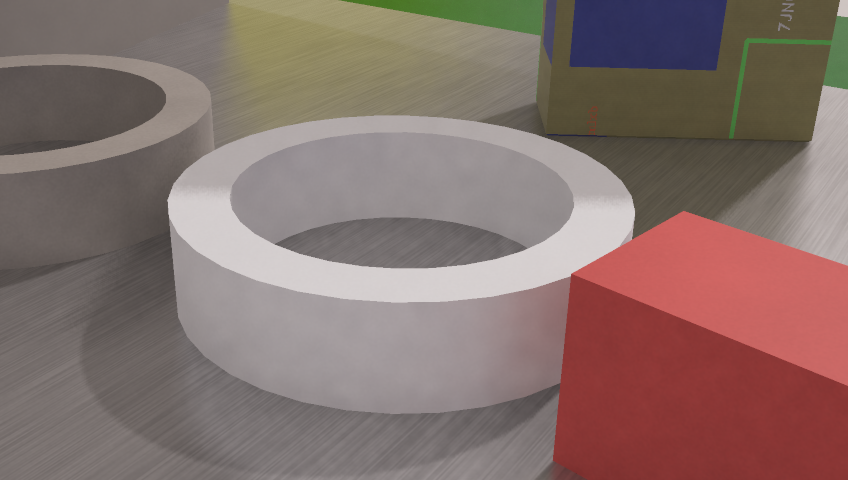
Of the pair the surface at (299, 305) and the surface at (444, 45), the one farther out is the surface at (444, 45).
Of the surface at (79, 98) and the surface at (805, 372), the one in front from the camera's view is the surface at (805, 372).
The camera is separated from the surface at (699, 370) by 15 cm.
Straight-line distance, the surface at (121, 458) to the surface at (79, 98): 17 cm.
The camera depth at the surface at (121, 458) is 18 cm.
The z-distance from the camera to the surface at (641, 412) is 16 cm.
